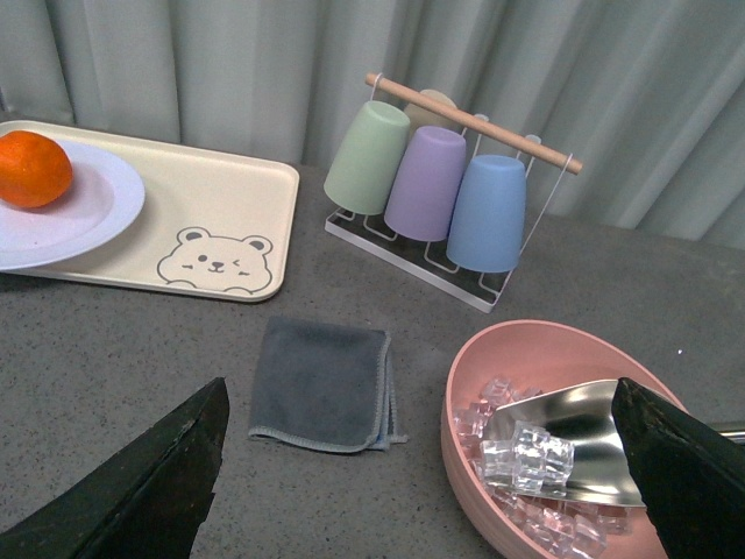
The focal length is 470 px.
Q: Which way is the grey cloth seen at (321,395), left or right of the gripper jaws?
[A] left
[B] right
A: A
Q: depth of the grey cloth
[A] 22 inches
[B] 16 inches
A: B
